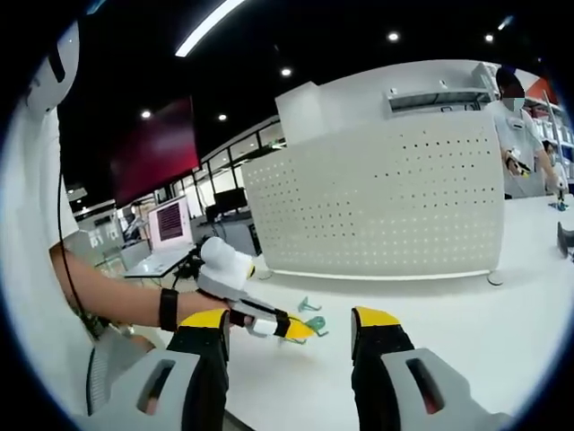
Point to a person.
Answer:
(520, 135)

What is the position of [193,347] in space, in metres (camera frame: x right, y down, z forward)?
(-0.043, 0.055, 0.062)

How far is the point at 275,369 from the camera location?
0.246 metres

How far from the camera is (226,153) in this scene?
4663 millimetres

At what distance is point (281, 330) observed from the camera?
227mm

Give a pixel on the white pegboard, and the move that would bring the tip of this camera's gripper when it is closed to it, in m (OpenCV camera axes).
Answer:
[386, 197], offset (0.198, -0.110, 0.246)

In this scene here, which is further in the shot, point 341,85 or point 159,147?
point 341,85

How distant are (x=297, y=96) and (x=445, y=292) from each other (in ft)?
10.244

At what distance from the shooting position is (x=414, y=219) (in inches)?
13.78

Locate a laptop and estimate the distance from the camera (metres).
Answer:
[165,229], 0.794 metres

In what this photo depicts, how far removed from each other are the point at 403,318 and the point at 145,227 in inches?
188.44

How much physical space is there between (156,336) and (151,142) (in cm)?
75.4

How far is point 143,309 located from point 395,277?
0.517 m

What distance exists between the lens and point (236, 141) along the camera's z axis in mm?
4328

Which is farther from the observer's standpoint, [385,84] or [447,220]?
[385,84]

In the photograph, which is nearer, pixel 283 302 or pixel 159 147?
pixel 283 302

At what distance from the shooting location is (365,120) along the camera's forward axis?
231.8 cm

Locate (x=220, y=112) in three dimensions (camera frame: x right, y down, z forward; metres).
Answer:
(-1.448, -2.270, 3.267)

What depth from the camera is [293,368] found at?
243 mm

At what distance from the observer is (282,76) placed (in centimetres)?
253.0
